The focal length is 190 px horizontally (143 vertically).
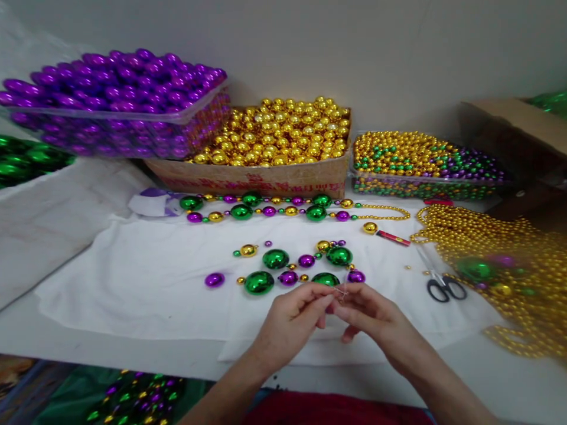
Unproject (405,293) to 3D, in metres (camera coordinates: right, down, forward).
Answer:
(0.241, 0.211, 0.342)

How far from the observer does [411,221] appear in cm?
46.6

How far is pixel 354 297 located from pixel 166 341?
34.0 centimetres

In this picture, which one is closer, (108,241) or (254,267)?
(254,267)

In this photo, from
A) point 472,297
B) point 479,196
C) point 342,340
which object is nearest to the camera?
point 342,340

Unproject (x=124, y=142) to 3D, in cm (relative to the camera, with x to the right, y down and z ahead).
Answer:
(-31.9, -18.9, 44.0)

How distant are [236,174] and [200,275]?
31.2 centimetres

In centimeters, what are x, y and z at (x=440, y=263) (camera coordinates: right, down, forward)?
(33.9, 14.8, 36.6)

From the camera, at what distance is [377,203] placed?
21.03 inches

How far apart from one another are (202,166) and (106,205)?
29.1 cm

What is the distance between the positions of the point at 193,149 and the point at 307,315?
1.528ft

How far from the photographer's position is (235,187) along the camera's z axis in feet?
1.927

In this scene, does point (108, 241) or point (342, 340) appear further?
point (108, 241)

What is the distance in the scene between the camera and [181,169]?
0.522 metres

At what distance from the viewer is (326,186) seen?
50.3 centimetres

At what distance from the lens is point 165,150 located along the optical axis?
45.3cm

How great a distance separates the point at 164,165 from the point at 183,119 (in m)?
0.206

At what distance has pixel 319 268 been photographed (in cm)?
41.1

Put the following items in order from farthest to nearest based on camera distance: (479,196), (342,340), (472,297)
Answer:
(479,196), (472,297), (342,340)

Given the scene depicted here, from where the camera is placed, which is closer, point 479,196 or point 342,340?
point 342,340

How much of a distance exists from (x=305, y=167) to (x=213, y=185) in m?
0.295

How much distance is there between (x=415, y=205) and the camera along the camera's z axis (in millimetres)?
510

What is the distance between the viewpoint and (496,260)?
31.0 cm
